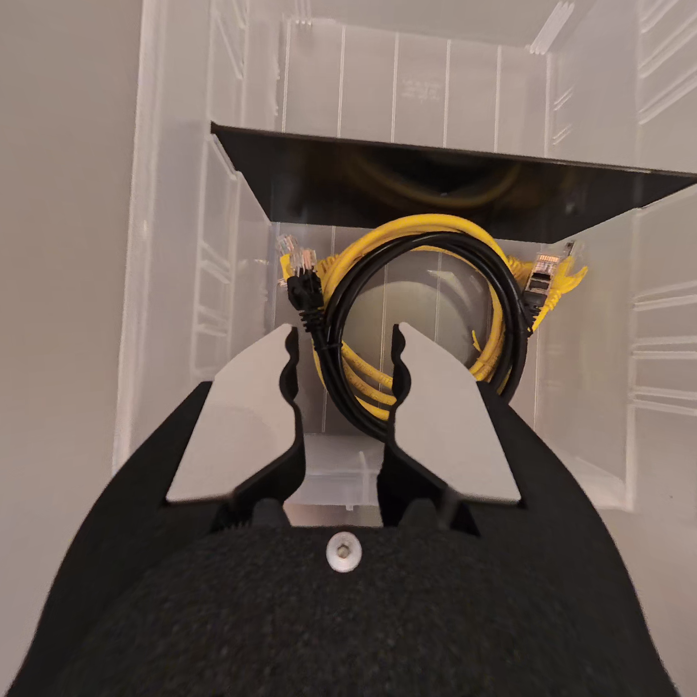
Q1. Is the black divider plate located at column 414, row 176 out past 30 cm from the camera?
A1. Nope.

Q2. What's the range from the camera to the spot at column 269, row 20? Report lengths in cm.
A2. Depth: 16.7 cm.

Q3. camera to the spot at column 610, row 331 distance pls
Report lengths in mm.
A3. It's 154 mm away.

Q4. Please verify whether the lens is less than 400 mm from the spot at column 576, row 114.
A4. Yep.

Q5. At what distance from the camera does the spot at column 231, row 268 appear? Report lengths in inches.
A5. About 5.4 in from the camera.

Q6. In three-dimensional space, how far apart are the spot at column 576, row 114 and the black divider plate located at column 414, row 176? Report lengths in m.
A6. 0.137 m

